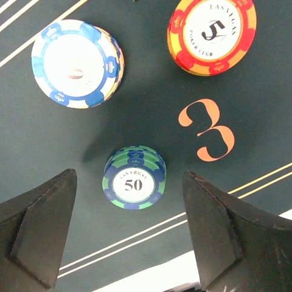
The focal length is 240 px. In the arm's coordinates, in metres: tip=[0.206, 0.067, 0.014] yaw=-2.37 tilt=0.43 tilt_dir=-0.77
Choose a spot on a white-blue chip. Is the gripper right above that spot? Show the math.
White-blue chip: pixel (76, 64)
Spot straight below the gripper: (129, 175)
Offset right in the picture ≈ -0.024 m
Offset up in the picture ≈ 0.067 m
Picture right, in the arm's axes = (cos(yaw), sin(yaw)) = (cos(-2.37), sin(-2.37)) = (-0.717, -0.697)
Picture up, in the arm's axes = (-sin(yaw), cos(yaw)) = (0.697, -0.717)
Move = offset right × picture right + offset up × picture up = -0.024 × (-0.717, -0.697) + 0.067 × (0.697, -0.717) = (0.064, -0.031) m
Goal = tip + move = (0.206, 0.067) + (0.064, -0.031) = (0.270, 0.036) m
Length of the move = √(0.064² + (-0.031)²) = 0.071 m
Lined up (within 0.02 m)? 0.071 ≥ 0.02, so no
